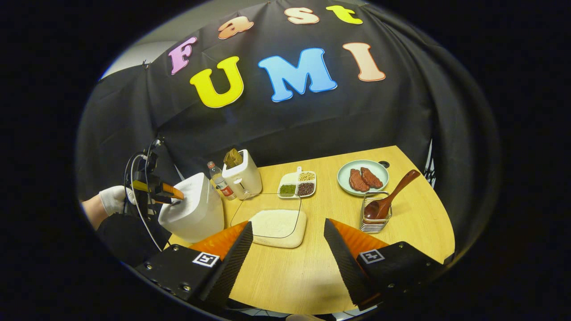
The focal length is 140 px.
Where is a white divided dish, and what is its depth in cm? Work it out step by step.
Location: (290, 179)
Endpoints: (280, 182), (316, 182)
Size in pixels = 316 − 280 = 36 px
True size ≈ 15.5 cm
Distance from the camera = focal length × true size / size in pixels = 140 × 15.5 / 36 = 60.3 cm
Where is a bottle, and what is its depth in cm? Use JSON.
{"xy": [217, 177], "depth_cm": 55.7}
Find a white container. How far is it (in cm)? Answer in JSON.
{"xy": [193, 219], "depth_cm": 35.1}
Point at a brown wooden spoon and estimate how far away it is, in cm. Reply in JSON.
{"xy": [377, 207], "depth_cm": 28.9}
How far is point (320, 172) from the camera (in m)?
0.625
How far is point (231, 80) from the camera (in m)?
0.583
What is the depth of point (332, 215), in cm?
41.8
